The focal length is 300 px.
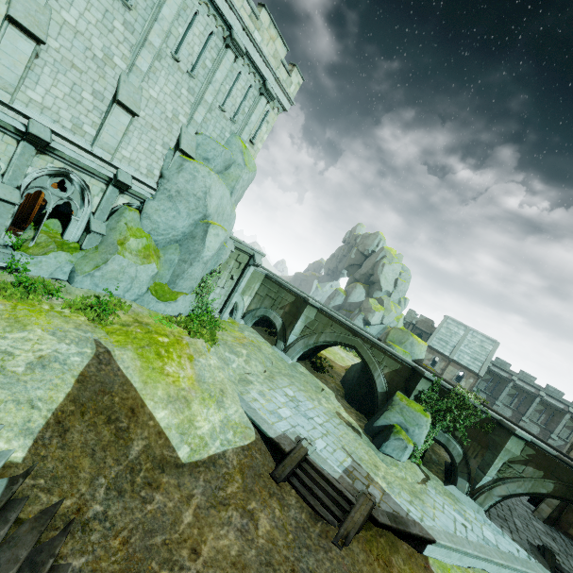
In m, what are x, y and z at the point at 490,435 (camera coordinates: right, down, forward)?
(11.55, 8.45, 16.69)

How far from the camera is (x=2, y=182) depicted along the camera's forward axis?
435 inches

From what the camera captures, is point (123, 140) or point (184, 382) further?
point (123, 140)

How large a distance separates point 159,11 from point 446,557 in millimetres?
25162

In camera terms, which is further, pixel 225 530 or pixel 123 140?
pixel 123 140

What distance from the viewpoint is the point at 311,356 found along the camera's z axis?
26.2 m

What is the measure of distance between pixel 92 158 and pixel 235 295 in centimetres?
1295

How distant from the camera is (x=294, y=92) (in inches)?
766

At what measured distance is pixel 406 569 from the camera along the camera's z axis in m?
10.4

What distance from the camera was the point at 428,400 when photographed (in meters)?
18.2

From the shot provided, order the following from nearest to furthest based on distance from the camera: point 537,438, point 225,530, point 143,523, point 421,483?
point 143,523
point 225,530
point 421,483
point 537,438

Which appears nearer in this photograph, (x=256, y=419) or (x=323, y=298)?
(x=256, y=419)

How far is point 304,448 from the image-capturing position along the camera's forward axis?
12.6m

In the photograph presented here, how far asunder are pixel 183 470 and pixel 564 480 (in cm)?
1876

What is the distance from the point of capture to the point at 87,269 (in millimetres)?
13457

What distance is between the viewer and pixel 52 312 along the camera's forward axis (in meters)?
11.1

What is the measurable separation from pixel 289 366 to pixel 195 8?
20.5 meters

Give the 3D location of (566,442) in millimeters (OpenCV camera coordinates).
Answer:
(39551, 21999, 41364)

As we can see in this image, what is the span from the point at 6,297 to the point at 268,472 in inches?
443

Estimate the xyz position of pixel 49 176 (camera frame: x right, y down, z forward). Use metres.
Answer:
(-9.49, -4.41, 12.40)

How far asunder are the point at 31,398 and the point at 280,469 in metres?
8.64

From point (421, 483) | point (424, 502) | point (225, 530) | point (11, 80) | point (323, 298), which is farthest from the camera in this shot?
point (323, 298)

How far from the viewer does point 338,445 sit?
14839 mm
